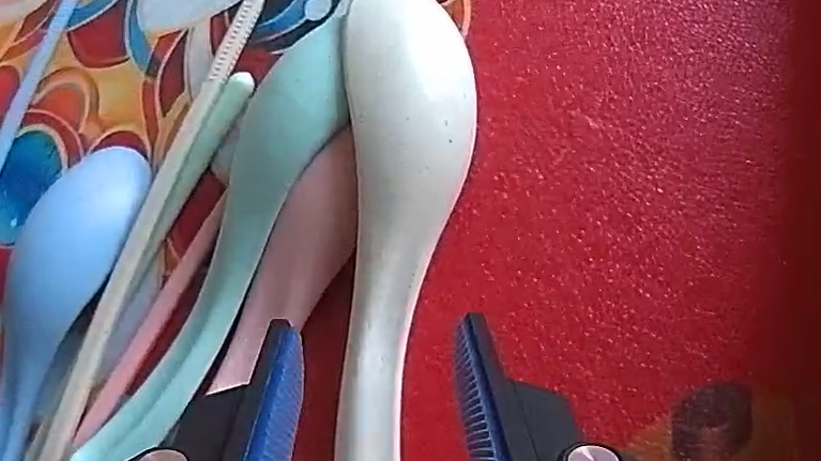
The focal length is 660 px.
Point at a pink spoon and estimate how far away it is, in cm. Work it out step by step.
Location: (310, 243)
Edge pixels: (264, 252), (330, 285)
Size in the image = √((330 - 264)² + (285 - 252)²) = 74 px
Actual size ≈ 1.7 cm
Distance = focal length · actual size / size in the image = 660 · 1.7 / 74 = 15.2 cm
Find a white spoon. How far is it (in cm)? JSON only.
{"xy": [406, 60], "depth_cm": 14.1}
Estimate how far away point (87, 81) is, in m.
0.195
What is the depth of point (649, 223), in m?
0.147
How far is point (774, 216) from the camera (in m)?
0.139
